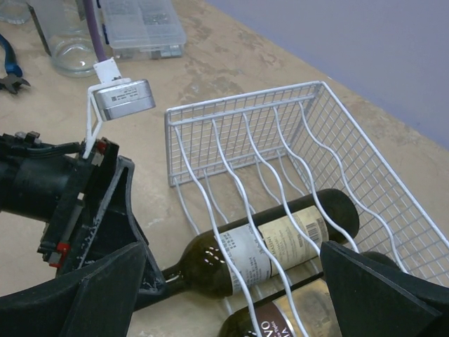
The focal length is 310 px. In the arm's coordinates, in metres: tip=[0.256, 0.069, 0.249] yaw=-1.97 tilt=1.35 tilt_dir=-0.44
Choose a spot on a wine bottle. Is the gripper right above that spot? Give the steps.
Wine bottle: at (202, 274)
Where the gripper would land: (198, 326)
Offset right in the image ≈ -0.002 m
Offset up in the image ≈ 0.039 m
Image right, in the arm's axes = (cos(yaw), sin(yaw)) = (cos(-1.97), sin(-1.97)) = (-0.389, -0.921)
Image up, in the arm's axes = (-sin(yaw), cos(yaw)) = (0.921, -0.389)
Move = offset right × image right + offset up × image up = -0.002 × (-0.389, -0.921) + 0.039 × (0.921, -0.389) = (0.037, -0.013) m
Goal = tip + move = (0.256, 0.069) + (0.037, -0.013) = (0.293, 0.056) m
Length of the move = √(0.037² + (-0.013)²) = 0.039 m
Lined up (within 0.02 m)? 0.039 ≥ 0.02, so no
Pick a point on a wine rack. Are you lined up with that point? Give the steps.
Wine rack: at (237, 154)
Where the gripper would land: (198, 326)
Offset right in the image ≈ 0.047 m
Offset up in the image ≈ 0.247 m
Image right, in the arm's axes = (cos(yaw), sin(yaw)) = (cos(-1.97), sin(-1.97)) = (-0.389, -0.921)
Image up, in the arm's axes = (-sin(yaw), cos(yaw)) = (0.921, -0.389)
Move = offset right × image right + offset up × image up = 0.047 × (-0.389, -0.921) + 0.247 × (0.921, -0.389) = (0.209, -0.139) m
Goal = tip + move = (0.256, 0.069) + (0.209, -0.139) = (0.465, -0.070) m
Length of the move = √(0.209² + (-0.139)²) = 0.251 m
Lined up (within 0.02 m)? 0.251 ≥ 0.02, so no
